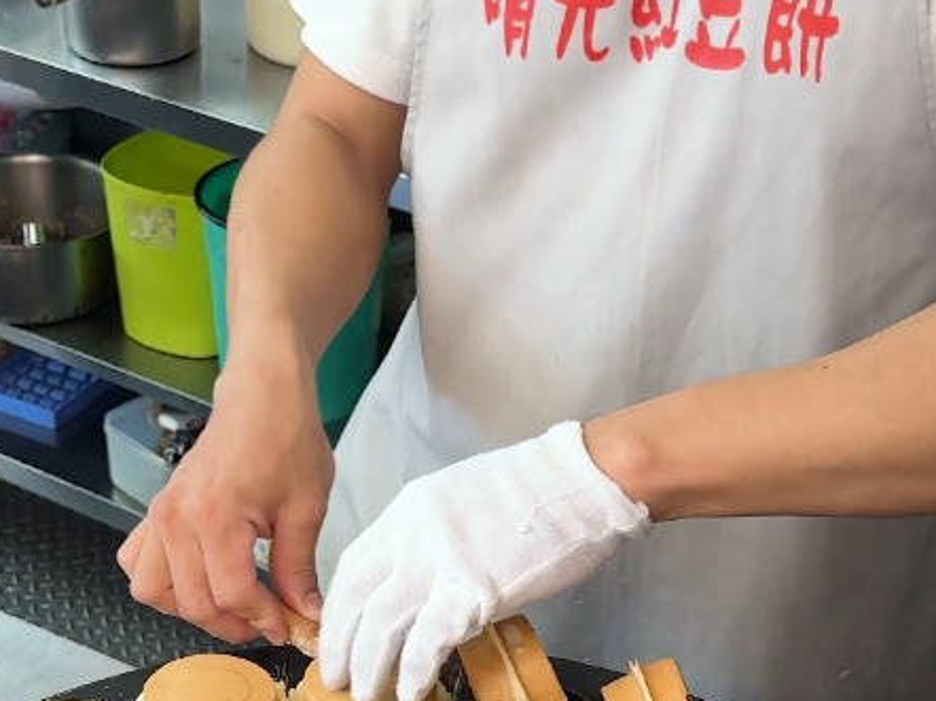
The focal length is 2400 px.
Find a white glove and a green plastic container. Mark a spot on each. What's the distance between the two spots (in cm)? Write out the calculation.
White glove: at (469, 558), depth ~ 96.4 cm
Green plastic container: at (346, 344), depth ~ 173.6 cm
Difference across the image ~ 16.4 cm
Depth difference = 173.6 - 96.4 = 77.2 cm
Straight-line distance = sqrt(difference across the image**2 + depth difference**2) = sqrt(16.4**2 + 77.2**2) = 78.9 cm
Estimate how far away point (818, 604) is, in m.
1.17
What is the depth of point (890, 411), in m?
0.93
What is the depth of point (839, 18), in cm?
102.5
